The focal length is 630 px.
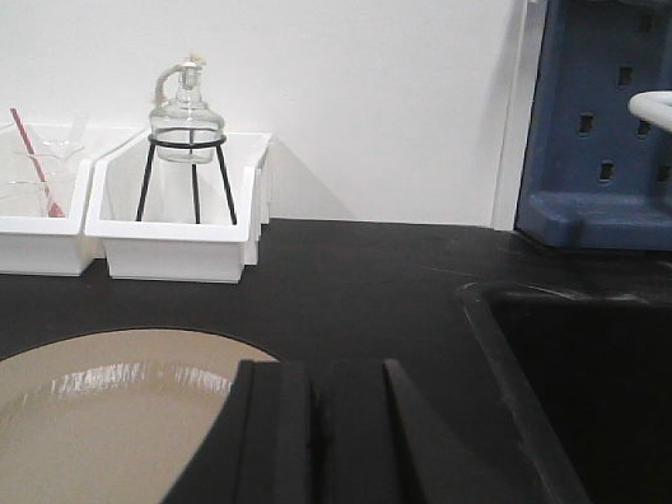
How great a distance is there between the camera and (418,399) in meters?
0.10

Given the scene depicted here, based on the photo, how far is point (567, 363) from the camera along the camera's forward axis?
2.091 ft

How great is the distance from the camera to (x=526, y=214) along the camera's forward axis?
2.548ft

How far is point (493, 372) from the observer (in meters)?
0.50

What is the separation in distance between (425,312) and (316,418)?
49.9cm

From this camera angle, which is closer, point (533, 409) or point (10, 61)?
point (533, 409)

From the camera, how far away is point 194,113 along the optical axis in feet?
2.11

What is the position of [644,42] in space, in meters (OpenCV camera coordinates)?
(0.346, -0.236, 0.718)

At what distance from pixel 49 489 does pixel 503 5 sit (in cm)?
67.1

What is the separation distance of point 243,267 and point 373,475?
0.56m

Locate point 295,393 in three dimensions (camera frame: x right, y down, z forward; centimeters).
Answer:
(-0.6, 2.3, 10.2)

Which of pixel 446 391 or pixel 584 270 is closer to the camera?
pixel 446 391

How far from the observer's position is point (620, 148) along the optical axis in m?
0.76

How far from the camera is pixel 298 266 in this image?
67.8 cm

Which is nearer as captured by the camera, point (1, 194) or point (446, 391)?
point (446, 391)

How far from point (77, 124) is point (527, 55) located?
549 mm

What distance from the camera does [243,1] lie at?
0.73 m

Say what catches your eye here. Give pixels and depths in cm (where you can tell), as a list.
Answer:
- blue pegboard rack (626, 121)
- black sink (601, 387): 64.6 cm
- disk (66, 453): 35.2 cm
